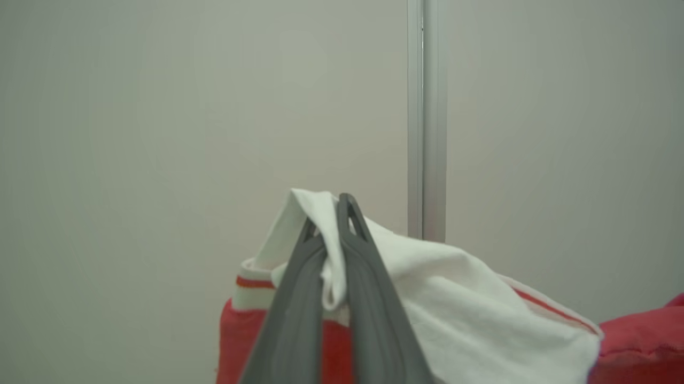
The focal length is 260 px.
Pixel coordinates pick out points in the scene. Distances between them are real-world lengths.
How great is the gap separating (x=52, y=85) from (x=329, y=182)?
0.383 m

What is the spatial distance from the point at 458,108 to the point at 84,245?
22.58 inches

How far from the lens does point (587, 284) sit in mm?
512

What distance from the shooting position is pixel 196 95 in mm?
354

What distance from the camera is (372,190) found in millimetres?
411

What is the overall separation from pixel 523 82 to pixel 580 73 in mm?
130

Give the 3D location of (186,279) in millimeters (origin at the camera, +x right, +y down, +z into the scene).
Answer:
(-210, 128, 350)

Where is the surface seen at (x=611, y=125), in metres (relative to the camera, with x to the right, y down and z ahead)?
(0.536, -0.120, 0.492)

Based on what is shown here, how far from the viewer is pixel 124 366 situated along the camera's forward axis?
334 millimetres

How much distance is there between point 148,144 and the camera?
1.114 ft

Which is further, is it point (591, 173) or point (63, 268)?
point (591, 173)

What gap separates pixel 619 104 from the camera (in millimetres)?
486

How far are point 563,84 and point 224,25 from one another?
585 mm

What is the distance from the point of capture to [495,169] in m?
0.453

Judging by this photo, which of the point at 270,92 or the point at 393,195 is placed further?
the point at 393,195

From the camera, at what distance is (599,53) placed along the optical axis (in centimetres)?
47.2

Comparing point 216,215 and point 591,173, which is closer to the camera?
point 216,215

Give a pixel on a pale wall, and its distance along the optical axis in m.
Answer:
(160, 133), 0.343 m
